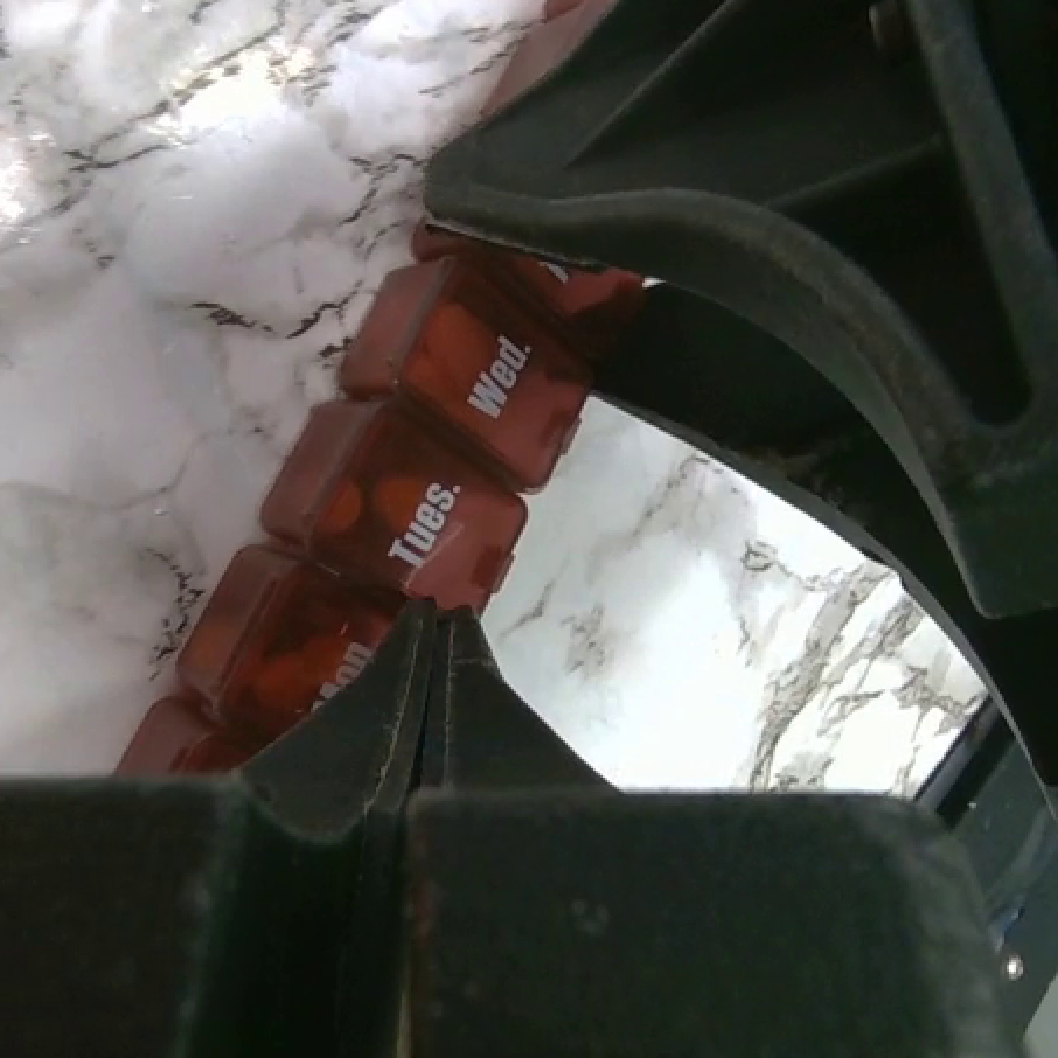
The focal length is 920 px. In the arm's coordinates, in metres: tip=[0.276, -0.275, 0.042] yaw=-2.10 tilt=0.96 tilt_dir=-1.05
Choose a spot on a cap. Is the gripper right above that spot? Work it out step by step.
Cap: pixel (374, 491)
Spot straight below the gripper: (356, 597)
Error right in the picture ≈ -0.010 m
Error up in the picture ≈ 0.022 m
Picture right, in the arm's axes = (cos(yaw), sin(yaw)) = (cos(-2.10), sin(-2.10)) = (-0.505, -0.863)
Picture up, in the arm's axes = (-sin(yaw), cos(yaw)) = (0.863, -0.505)
Move = error right · picture right + error up · picture up = -0.010 · (-0.505, -0.863) + 0.022 · (0.863, -0.505) = (0.024, -0.002) m
Goal = tip + move = (0.276, -0.275) + (0.024, -0.002) = (0.300, -0.277) m
Length of the move = √(0.024² + (-0.002)²) = 0.024 m
Lined up (within 0.02 m)? 0.024 ≥ 0.02, so no
